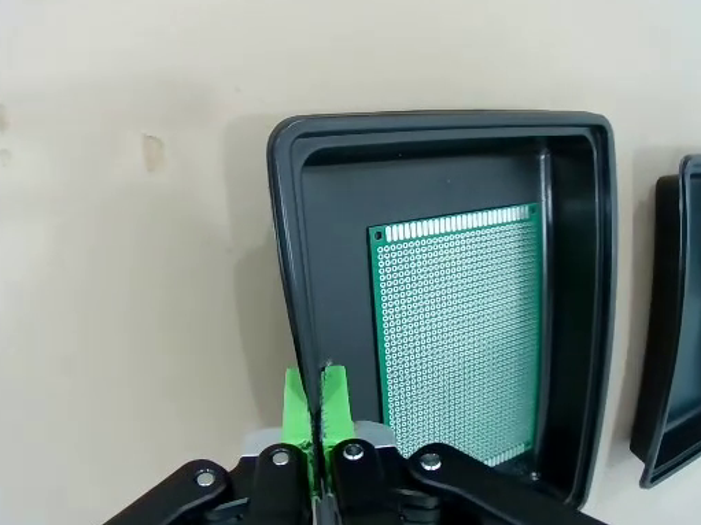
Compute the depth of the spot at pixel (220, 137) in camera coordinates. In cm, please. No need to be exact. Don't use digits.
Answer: Sixteen centimetres
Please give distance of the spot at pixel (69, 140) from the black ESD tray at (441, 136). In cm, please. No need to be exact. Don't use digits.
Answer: Twelve centimetres
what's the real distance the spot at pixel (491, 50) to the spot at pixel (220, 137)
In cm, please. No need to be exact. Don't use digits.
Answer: Eleven centimetres
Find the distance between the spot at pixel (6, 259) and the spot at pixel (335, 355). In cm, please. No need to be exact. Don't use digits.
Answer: Twelve centimetres
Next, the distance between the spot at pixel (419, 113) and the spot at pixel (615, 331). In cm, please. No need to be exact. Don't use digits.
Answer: Seventeen centimetres
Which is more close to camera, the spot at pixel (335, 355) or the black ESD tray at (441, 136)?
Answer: The black ESD tray at (441, 136)
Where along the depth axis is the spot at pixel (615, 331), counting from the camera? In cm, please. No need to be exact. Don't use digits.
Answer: Twenty-three centimetres
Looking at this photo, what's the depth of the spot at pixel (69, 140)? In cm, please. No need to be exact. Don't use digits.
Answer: Fourteen centimetres
